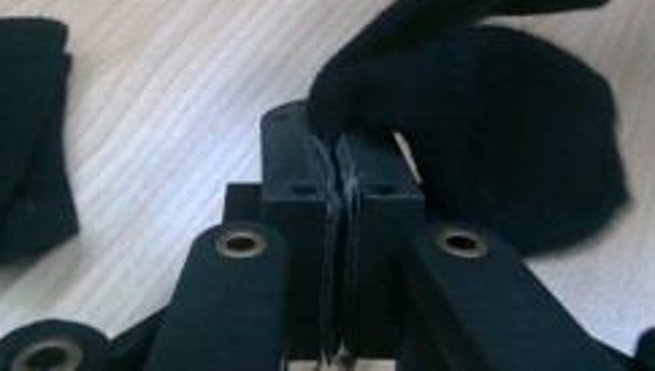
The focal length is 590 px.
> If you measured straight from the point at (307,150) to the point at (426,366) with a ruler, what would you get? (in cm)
3.8 cm
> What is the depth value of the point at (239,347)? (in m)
0.059 m
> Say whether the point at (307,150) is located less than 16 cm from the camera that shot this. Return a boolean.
true
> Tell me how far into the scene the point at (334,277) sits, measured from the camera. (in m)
0.088 m
